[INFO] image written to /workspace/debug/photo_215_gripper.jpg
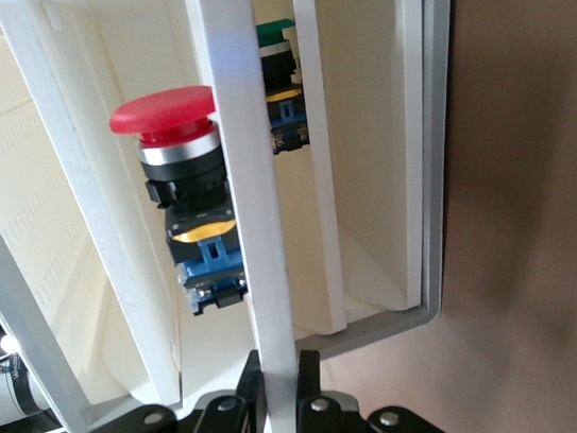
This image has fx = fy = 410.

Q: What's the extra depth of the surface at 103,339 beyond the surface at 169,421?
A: 9.2 inches.
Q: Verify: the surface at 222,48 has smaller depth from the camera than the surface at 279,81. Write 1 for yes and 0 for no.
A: 1
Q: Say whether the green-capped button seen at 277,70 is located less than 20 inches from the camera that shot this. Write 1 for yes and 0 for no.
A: 1
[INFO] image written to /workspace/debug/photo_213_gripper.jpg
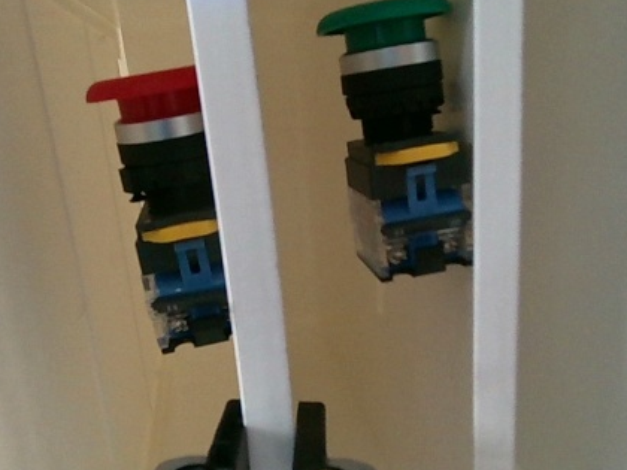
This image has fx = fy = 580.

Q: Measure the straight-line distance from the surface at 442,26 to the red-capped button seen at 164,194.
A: 3.5 inches.
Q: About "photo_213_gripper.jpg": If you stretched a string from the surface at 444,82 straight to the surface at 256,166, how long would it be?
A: 2.8 inches.
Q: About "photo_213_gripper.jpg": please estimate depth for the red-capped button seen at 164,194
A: 6.2 inches.
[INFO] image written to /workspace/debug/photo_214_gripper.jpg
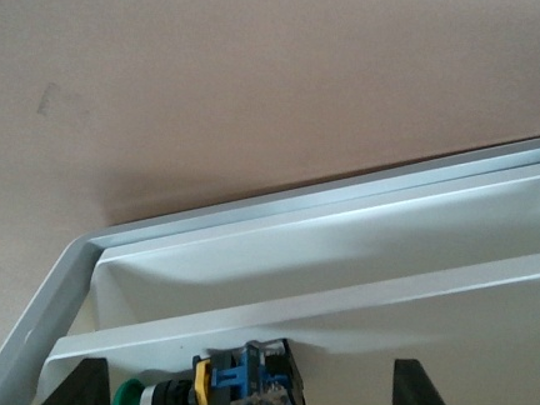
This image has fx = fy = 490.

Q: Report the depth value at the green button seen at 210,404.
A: 7.5 inches.
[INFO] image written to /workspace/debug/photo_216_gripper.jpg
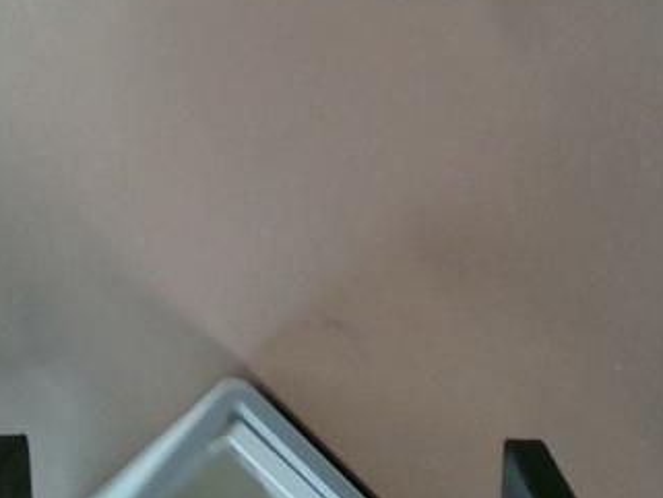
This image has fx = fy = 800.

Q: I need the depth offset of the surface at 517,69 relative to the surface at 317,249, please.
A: -3.6 inches.
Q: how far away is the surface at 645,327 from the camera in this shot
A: 11.2 inches.
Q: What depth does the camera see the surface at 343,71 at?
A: 11.3 inches.
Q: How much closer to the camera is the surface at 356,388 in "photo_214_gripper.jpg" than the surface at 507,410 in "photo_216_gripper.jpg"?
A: 5.0 inches.
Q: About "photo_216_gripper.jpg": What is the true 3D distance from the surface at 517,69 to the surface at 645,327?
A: 4.1 inches.
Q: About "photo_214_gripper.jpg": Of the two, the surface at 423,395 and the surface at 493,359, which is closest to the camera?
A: The surface at 423,395.
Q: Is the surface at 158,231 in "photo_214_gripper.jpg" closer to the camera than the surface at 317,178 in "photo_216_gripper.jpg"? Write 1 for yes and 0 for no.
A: 1
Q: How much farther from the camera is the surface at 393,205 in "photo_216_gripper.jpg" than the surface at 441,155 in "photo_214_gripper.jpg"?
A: 2.1 inches.
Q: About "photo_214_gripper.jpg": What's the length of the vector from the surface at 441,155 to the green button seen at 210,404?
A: 6.6 inches.
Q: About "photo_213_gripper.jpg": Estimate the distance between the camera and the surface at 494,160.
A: 5.7 inches.
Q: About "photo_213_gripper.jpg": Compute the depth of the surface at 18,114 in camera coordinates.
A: 7.2 inches.
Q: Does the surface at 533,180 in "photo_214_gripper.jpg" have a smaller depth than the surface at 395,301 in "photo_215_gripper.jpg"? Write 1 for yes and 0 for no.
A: 1
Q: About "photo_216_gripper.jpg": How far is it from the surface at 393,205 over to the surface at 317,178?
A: 1.3 inches.
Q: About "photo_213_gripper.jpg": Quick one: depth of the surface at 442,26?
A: 6.3 inches.
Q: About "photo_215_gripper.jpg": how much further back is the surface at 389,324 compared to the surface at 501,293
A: 3.0 inches.
